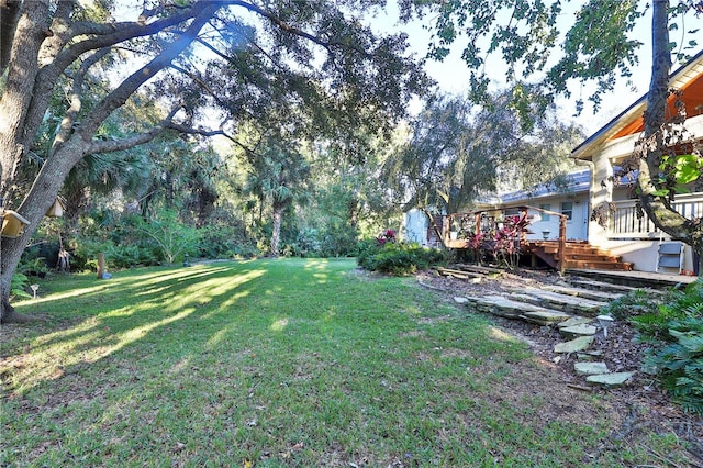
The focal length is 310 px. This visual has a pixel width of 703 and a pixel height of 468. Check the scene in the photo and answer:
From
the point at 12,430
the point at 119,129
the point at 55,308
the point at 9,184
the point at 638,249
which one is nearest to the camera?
the point at 12,430

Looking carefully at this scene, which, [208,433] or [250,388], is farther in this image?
[250,388]

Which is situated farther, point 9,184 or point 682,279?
point 682,279

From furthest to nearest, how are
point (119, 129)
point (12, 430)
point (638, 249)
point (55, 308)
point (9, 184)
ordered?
point (119, 129)
point (638, 249)
point (55, 308)
point (9, 184)
point (12, 430)

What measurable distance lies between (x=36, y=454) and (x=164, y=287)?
635 cm

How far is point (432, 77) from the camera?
21.9ft

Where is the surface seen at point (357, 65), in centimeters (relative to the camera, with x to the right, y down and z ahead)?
(13, -363, 668)

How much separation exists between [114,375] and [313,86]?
6537mm

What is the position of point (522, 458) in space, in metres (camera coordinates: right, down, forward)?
(1.15, 1.51, 2.08)

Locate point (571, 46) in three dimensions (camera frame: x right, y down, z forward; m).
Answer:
(3.68, -3.13, 5.17)

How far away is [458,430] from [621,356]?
238cm

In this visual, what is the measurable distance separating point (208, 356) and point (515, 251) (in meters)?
8.09

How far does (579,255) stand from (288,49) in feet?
30.1

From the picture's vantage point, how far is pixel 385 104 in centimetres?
695

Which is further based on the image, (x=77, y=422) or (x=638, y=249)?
(x=638, y=249)

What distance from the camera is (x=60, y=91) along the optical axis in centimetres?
712

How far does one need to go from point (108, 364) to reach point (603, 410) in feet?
16.2

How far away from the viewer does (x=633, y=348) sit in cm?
349

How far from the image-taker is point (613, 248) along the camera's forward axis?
884cm

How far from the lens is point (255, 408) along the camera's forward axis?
8.77 feet

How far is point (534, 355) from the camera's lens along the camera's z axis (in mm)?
3744

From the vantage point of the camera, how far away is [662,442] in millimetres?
2160

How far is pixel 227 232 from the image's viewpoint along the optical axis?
19.0 m
